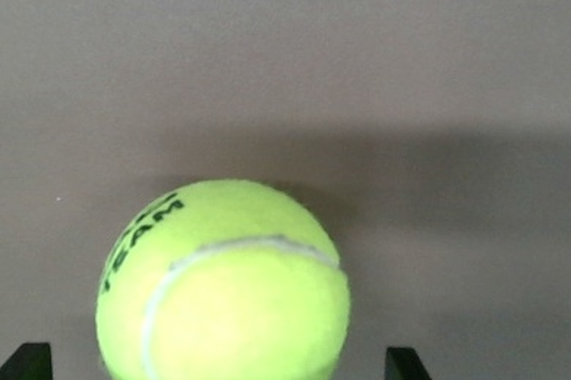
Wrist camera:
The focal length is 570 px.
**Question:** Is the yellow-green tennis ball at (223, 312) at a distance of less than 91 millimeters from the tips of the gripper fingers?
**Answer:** yes

